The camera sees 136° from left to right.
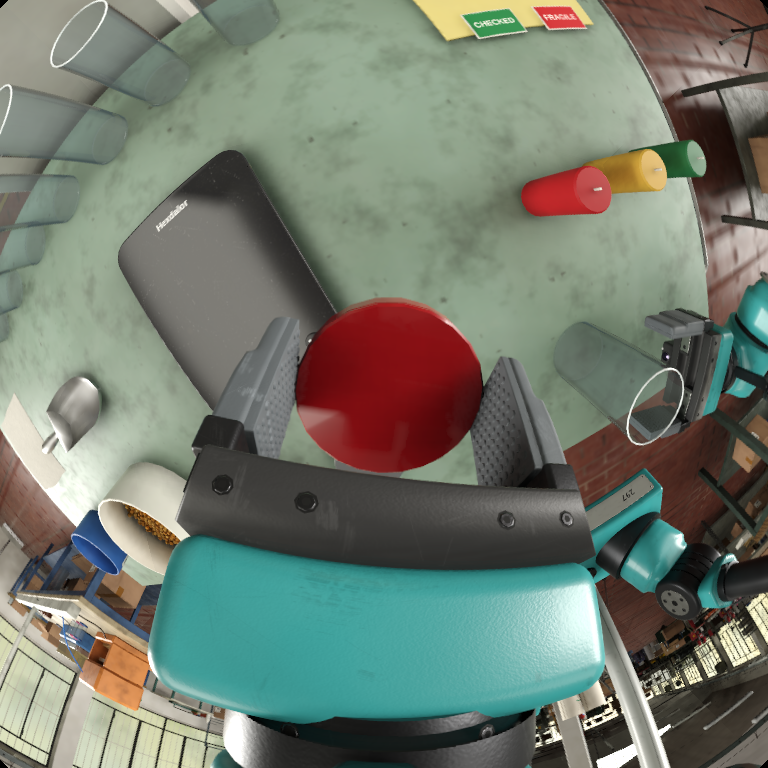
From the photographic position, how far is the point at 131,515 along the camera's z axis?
1.232 feet

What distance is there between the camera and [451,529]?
6.1 centimetres

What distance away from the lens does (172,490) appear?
34.3cm

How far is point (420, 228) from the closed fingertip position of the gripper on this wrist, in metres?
0.184

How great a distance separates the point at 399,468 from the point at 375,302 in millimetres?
75

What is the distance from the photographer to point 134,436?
340 mm

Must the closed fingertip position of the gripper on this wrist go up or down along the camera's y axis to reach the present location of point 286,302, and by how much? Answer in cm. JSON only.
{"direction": "up", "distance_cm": 6.5}

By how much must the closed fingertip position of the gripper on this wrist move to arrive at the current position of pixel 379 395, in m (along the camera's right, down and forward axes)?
(-0.006, 0.009, -0.003)

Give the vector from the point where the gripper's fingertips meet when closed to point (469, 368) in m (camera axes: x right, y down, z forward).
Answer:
(0.030, -0.002, -0.006)

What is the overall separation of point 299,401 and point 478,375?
73mm

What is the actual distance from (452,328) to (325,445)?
0.073 m

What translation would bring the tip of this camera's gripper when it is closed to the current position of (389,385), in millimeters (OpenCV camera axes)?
(-2, 5, -4)

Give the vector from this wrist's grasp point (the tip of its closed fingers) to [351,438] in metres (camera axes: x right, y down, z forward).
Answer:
(-0.018, 0.028, 0.006)

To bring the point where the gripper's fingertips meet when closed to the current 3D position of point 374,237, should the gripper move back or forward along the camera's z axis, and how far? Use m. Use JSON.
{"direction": "forward", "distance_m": 0.129}

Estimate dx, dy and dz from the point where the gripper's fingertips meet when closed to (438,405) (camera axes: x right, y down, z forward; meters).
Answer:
(0.018, 0.013, 0.000)

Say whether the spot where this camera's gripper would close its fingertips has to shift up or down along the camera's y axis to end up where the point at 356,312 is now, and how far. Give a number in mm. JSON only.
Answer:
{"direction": "up", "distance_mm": 21}

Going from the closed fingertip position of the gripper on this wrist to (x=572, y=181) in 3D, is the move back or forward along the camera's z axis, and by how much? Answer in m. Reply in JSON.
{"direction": "forward", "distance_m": 0.032}

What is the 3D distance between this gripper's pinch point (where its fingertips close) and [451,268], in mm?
182

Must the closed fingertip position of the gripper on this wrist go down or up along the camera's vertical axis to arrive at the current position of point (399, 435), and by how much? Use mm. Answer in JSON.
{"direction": "down", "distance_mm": 27}

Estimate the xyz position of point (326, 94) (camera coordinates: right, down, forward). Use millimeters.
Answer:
(-50, -252, 200)
